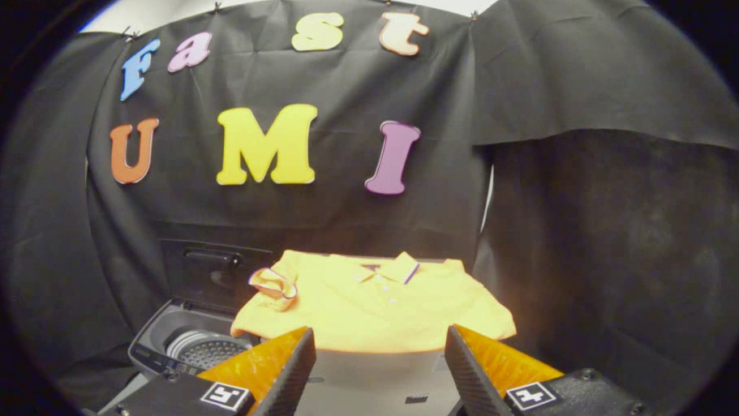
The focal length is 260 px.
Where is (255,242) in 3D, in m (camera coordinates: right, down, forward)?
(-0.428, 0.143, 0.909)

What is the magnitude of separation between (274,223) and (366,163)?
406mm

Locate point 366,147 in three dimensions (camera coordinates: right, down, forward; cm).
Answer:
(-1.3, -23.7, 86.7)

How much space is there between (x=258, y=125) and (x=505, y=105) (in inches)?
31.24

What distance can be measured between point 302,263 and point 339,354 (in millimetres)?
236

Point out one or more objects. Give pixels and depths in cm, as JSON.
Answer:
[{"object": "perforated drum", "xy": [207, 350], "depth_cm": 52.6}, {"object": "yellow polo shirt", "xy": [369, 306], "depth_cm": 35.9}, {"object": "white box-like stand", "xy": [366, 403], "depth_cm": 34.3}]

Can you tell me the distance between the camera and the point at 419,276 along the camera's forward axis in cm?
45.5

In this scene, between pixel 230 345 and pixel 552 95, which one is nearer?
pixel 552 95

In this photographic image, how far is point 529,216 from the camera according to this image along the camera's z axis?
0.636 m

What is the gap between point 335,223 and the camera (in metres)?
0.922

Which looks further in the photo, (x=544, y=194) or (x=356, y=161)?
(x=356, y=161)

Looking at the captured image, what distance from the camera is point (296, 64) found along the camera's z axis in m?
0.772

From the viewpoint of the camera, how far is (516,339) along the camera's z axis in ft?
2.062

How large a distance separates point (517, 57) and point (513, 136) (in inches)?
11.27

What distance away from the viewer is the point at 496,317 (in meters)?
0.302

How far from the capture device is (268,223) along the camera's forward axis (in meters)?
0.898

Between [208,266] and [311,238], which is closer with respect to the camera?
[208,266]

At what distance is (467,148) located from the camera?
2.790ft
